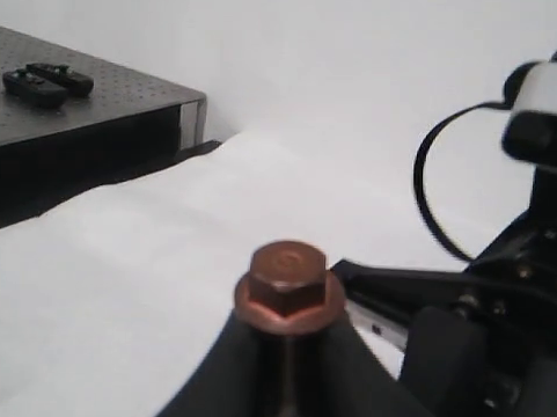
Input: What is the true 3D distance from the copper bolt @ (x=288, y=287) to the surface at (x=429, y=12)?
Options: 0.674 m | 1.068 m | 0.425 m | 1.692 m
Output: 0.674 m
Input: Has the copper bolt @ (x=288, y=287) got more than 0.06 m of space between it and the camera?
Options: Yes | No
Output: Yes
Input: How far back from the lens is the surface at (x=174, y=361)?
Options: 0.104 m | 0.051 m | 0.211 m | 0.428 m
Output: 0.428 m
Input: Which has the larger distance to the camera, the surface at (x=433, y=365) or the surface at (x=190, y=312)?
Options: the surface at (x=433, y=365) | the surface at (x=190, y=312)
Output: the surface at (x=190, y=312)
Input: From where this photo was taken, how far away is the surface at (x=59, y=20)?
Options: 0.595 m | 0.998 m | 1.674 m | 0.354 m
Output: 0.998 m
